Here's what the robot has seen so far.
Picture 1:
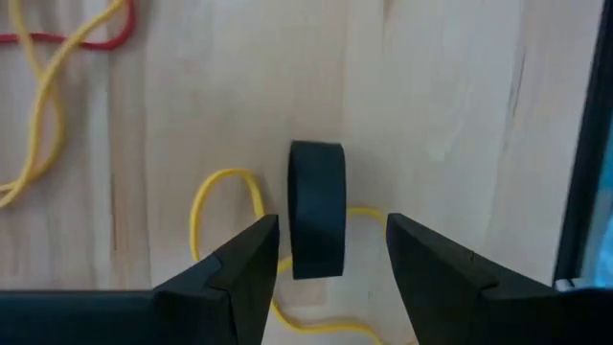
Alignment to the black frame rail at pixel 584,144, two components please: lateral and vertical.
143 millimetres right and 13 millimetres up in the gripper frame.
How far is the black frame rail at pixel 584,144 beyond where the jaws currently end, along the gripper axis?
71 millimetres from the fingertips.
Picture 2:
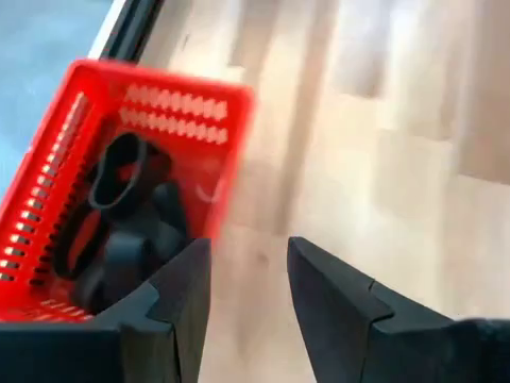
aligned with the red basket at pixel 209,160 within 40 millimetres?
yes
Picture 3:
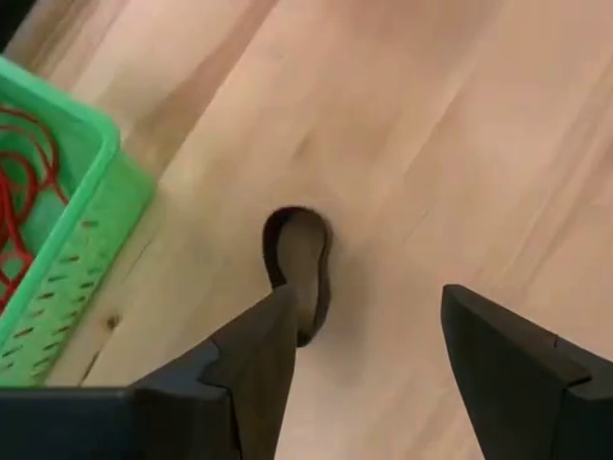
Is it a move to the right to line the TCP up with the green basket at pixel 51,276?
no
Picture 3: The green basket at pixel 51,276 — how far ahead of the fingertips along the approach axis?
The green basket at pixel 51,276: 25 millimetres.
